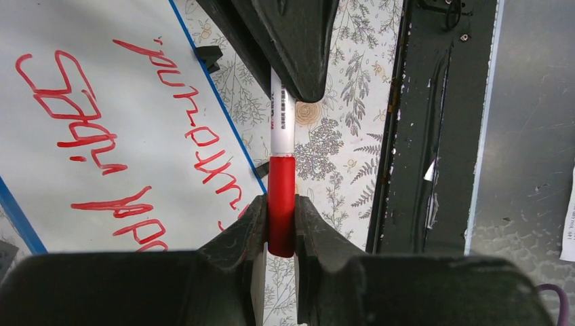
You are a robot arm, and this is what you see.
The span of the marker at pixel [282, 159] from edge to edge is 0.010 m.
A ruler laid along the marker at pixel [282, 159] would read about 0.069 m.
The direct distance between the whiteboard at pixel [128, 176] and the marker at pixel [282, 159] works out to 0.165 m.
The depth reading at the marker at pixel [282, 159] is 0.117 m.
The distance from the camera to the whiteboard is 0.227 m.
